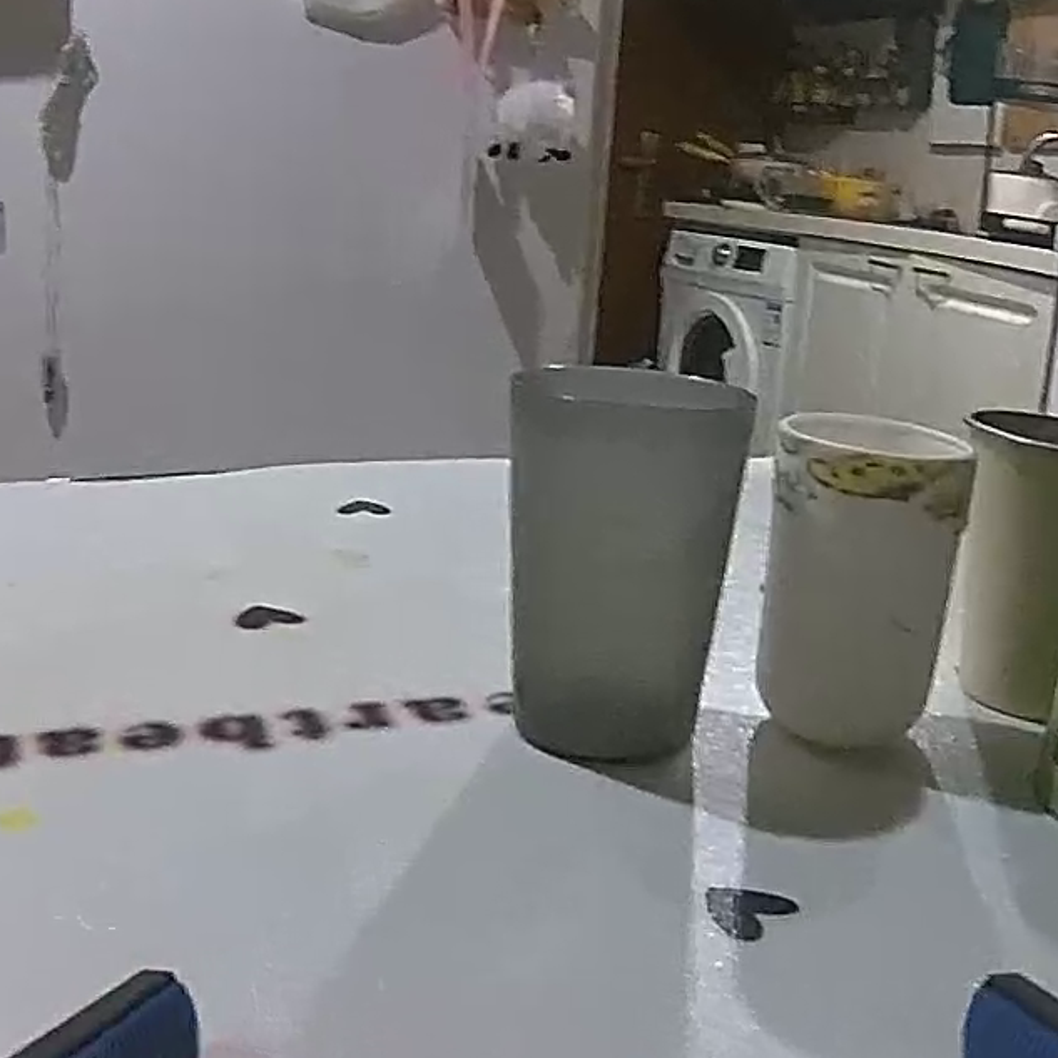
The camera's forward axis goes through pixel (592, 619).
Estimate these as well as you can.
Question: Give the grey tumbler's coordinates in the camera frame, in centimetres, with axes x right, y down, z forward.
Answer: [1.3, -6.6, 34.8]

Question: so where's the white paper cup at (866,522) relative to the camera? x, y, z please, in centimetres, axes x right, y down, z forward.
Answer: [8.6, -5.3, 36.9]

